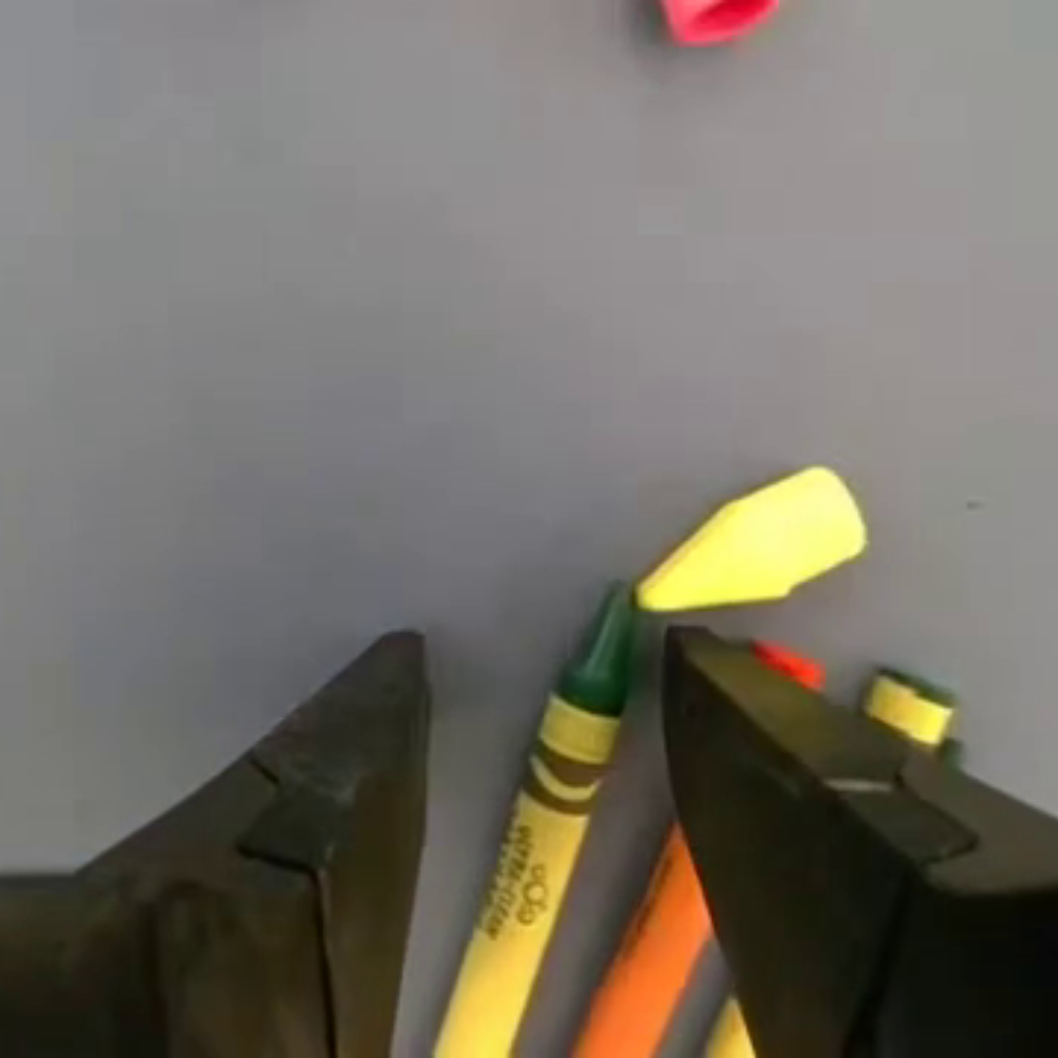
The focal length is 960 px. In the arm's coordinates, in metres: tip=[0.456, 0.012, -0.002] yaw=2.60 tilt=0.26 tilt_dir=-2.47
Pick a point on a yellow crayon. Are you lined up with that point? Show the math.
Yellow crayon: pixel (542, 809)
Where the gripper would land: (540, 688)
Offset right in the picture ≈ 0.000 m
Offset up in the picture ≈ -0.013 m
Picture right, in the arm's axes = (cos(yaw), sin(yaw)) = (cos(2.60), sin(2.60)) = (-0.857, 0.516)
Picture up, in the arm's axes = (-sin(yaw), cos(yaw)) = (-0.516, -0.857)
Move = offset right × picture right + offset up × picture up = 0.000 × (-0.857, 0.516) + (-0.013) × (-0.516, -0.857) = (0.007, 0.011) m
New position = tip + move = (0.456, 0.012) + (0.007, 0.011) = (0.463, 0.023) m
Distance to move = √(0.007² + 0.011²) = 0.013 m
Lined up (within 0.02 m)? 0.013 < 0.02, so yes
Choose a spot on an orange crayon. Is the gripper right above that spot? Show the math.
Orange crayon: pixel (636, 950)
Where the gripper would land: (540, 688)
Offset right in the picture ≈ 0.012 m
Offset up in the picture ≈ -0.032 m
Picture right, in the arm's axes = (cos(yaw), sin(yaw)) = (cos(2.60), sin(2.60)) = (-0.857, 0.516)
Picture up, in the arm's axes = (-sin(yaw), cos(yaw)) = (-0.516, -0.857)
Move = offset right × picture right + offset up × picture up = 0.012 × (-0.857, 0.516) + (-0.032) × (-0.516, -0.857) = (0.006, 0.034) m
New position = tip + move = (0.456, 0.012) + (0.006, 0.034) = (0.462, 0.046) m
Distance to move = √(0.006² + 0.034²) = 0.035 m
Lined up (within 0.02 m)? 0.035 ≥ 0.02, so no
